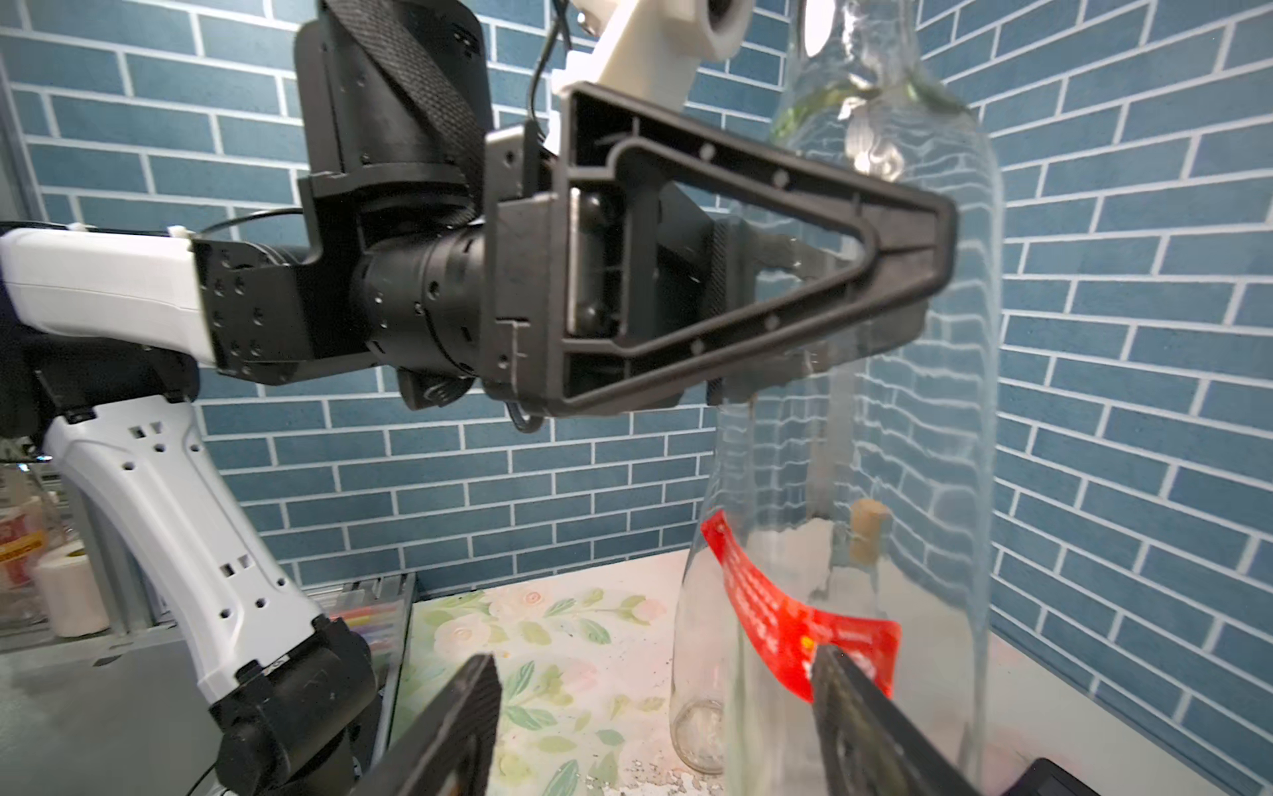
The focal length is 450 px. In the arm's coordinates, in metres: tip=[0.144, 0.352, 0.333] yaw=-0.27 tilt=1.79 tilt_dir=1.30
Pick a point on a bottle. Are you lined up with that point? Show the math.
Bottle: pixel (912, 542)
Going straight down, the gripper lands: below the picture
Error right in the picture ≈ 0.058 m
Error up in the picture ≈ 0.010 m
Picture right, in the arm's axes = (cos(yaw), sin(yaw)) = (cos(-0.27), sin(-0.27)) = (0.964, -0.267)
Picture up, in the arm's axes = (-sin(yaw), cos(yaw)) = (0.267, 0.964)
Move = error right × picture right + error up × picture up = 0.058 × (0.964, -0.267) + 0.010 × (0.267, 0.964) = (0.059, -0.006) m
Target = tip + move = (0.144, 0.352) + (0.059, -0.006) = (0.203, 0.346) m
Length of the move = √(0.059² + (-0.006)²) = 0.059 m
Lined up (within 0.02 m)? 0.059 ≥ 0.02, so no
